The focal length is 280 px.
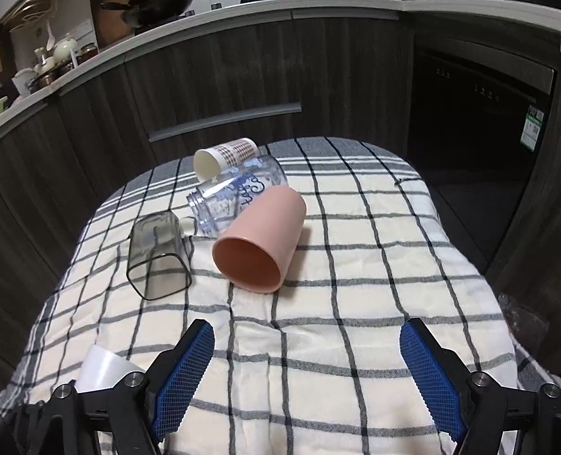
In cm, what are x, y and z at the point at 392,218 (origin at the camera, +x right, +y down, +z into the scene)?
(14.2, -1.3, 33.5)

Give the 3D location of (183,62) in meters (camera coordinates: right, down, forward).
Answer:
(-0.344, -0.573, 0.795)

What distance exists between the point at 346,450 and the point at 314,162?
1.382ft

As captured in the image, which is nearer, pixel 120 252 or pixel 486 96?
pixel 120 252

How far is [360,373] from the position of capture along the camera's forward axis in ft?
0.648

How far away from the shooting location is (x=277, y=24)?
2.391 feet

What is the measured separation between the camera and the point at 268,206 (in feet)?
0.921

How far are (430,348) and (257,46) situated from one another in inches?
37.98

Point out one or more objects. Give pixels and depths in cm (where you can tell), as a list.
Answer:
- smoky square cup [158,250]: 27.4 cm
- paper cup [223,155]: 40.6 cm
- clear printed cup [234,196]
- dishwasher [478,106]: 49.7 cm
- pink cup [259,238]: 24.0 cm

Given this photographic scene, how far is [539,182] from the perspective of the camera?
1.147ft

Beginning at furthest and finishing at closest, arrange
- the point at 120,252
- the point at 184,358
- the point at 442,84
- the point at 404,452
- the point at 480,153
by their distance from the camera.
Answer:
the point at 442,84
the point at 480,153
the point at 120,252
the point at 404,452
the point at 184,358

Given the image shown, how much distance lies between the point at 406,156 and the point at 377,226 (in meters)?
0.836

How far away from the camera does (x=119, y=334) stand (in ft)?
0.845

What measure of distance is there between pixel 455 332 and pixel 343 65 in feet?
2.991

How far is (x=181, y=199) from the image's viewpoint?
44.4 cm

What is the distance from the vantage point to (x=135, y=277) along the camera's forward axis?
32.1 centimetres

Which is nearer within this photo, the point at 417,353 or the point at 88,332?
the point at 417,353

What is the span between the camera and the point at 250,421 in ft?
0.587
